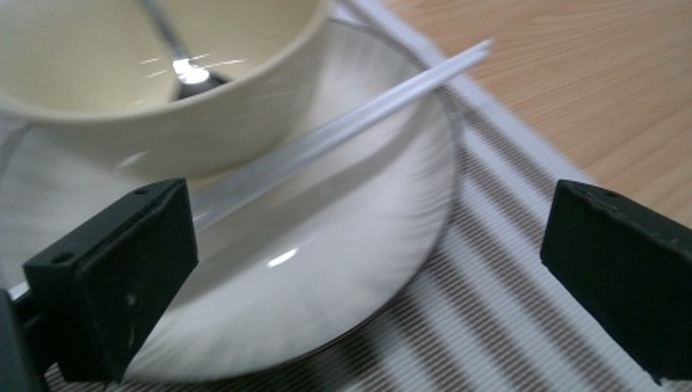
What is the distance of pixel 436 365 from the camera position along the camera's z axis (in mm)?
123

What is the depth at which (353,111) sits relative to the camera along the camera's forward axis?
0.15 m

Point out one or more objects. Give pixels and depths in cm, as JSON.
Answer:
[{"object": "thin white stick", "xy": [343, 133], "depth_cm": 14.3}, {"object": "glossy round plate", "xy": [312, 278], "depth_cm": 13.3}]

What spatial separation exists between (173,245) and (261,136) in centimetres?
5.2

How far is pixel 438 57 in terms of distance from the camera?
0.22 m

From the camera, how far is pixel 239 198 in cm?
12.4

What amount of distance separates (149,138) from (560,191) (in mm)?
104

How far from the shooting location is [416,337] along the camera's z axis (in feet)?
0.42

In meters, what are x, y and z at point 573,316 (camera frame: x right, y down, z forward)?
(0.085, 0.045, 0.131)

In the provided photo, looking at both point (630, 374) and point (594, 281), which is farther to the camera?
point (630, 374)

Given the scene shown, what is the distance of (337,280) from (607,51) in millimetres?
225

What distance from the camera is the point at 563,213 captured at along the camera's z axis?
0.08m

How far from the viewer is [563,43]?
225 mm

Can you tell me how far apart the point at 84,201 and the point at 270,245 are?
8.3 cm

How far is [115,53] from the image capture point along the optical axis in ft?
0.53

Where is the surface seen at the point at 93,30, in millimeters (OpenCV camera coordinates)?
(-110, -72, 153)

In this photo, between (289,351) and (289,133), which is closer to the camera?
(289,351)

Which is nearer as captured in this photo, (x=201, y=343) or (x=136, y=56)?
(x=201, y=343)
